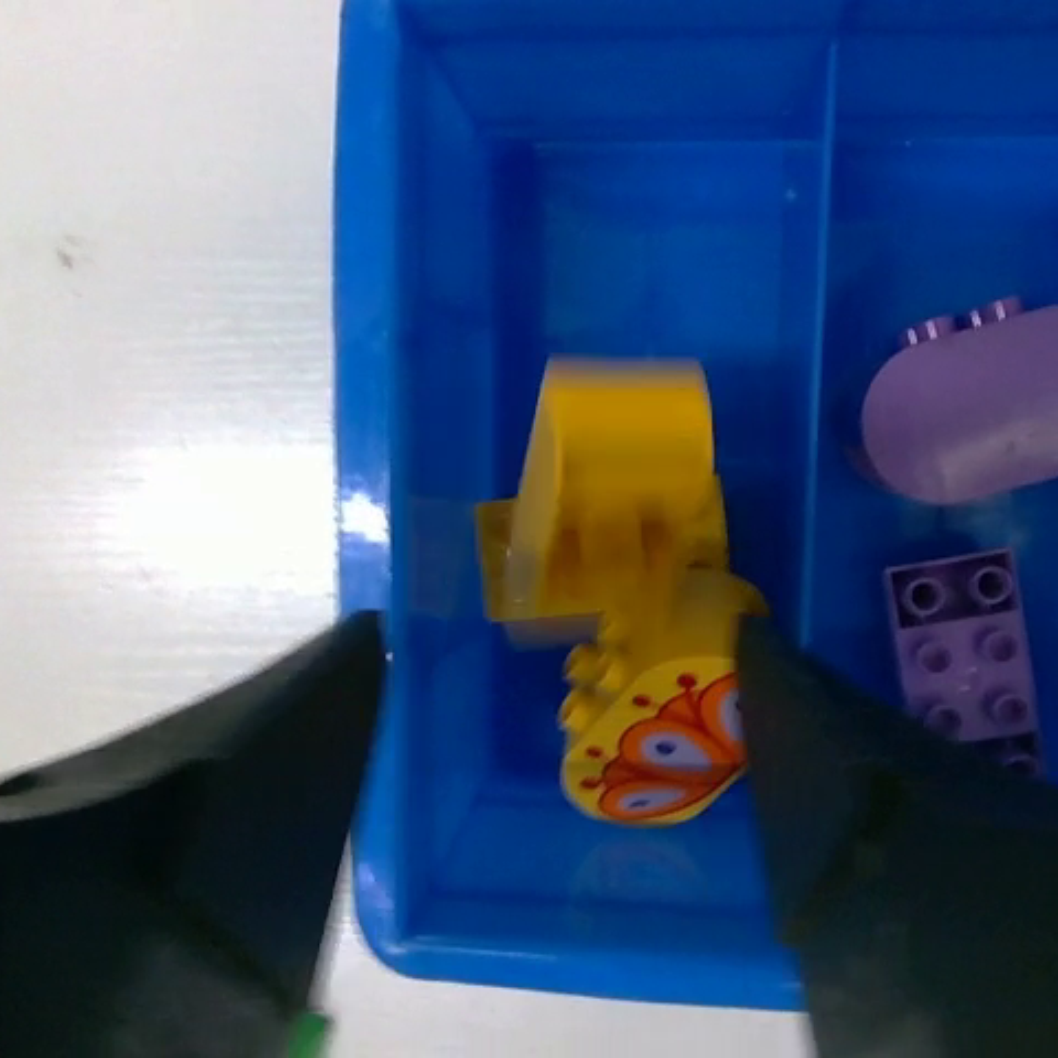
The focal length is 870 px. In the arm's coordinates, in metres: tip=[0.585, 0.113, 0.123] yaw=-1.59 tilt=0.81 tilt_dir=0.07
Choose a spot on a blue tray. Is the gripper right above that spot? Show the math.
Blue tray: pixel (743, 186)
Where the gripper would land: (604, 571)
Error right in the image ~ 0.037 m
Error up in the image ~ 0.103 m
Image right, in the arm's axes = (cos(yaw), sin(yaw)) = (cos(-1.59), sin(-1.59)) = (-0.019, -1.000)
Image up, in the arm's axes = (-sin(yaw), cos(yaw)) = (1.000, -0.019)
Move = error right * image right + error up * image up = 0.037 * (-0.019, -1.000) + 0.103 * (1.000, -0.019) = (0.102, -0.039) m
Target = tip + move = (0.585, 0.113) + (0.102, -0.039) = (0.687, 0.074) m
Length of the move = sqrt(0.102**2 + (-0.039)**2) = 0.109 m
Lined up (within 0.02 m)? 0.109 >= 0.02, so no
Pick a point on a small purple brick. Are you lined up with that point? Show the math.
Small purple brick: pixel (955, 607)
Where the gripper would land: (604, 571)
Error right in the image ~ 0.090 m
Error up in the image ~ -0.006 m
Image right, in the arm's axes = (cos(yaw), sin(yaw)) = (cos(-1.59), sin(-1.59)) = (-0.019, -1.000)
Image up, in the arm's axes = (-sin(yaw), cos(yaw)) = (1.000, -0.019)
Move = error right * image right + error up * image up = 0.090 * (-0.019, -1.000) + (-0.006) * (1.000, -0.019) = (-0.008, -0.090) m
Target = tip + move = (0.585, 0.113) + (-0.008, -0.090) = (0.577, 0.023) m
Length of the move = sqrt((-0.008)**2 + (-0.090)**2) = 0.090 m
Lined up (within 0.02 m)? 0.090 >= 0.02, so no
